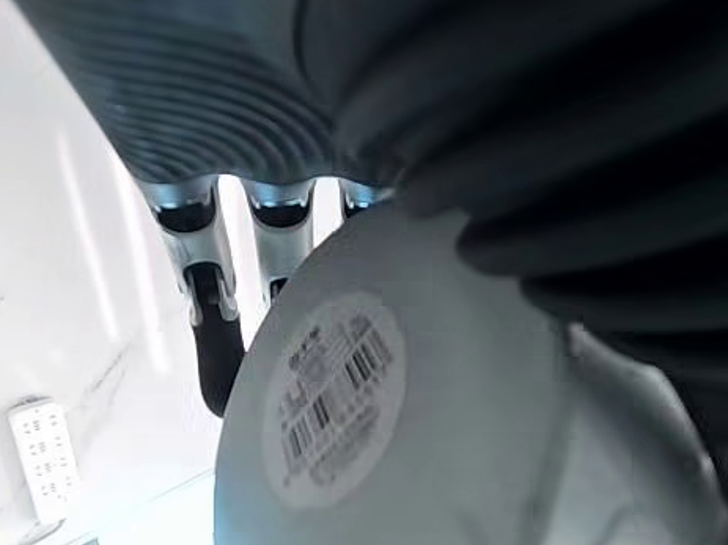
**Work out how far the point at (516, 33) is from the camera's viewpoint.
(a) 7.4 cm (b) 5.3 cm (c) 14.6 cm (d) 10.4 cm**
b

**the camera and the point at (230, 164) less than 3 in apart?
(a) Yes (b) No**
b

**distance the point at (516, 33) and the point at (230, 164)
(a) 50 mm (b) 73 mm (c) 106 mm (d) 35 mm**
b

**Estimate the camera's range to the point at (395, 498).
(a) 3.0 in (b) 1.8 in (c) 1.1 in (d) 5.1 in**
a

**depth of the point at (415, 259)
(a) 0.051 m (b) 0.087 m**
b

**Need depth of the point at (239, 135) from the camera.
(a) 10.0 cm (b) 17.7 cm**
a

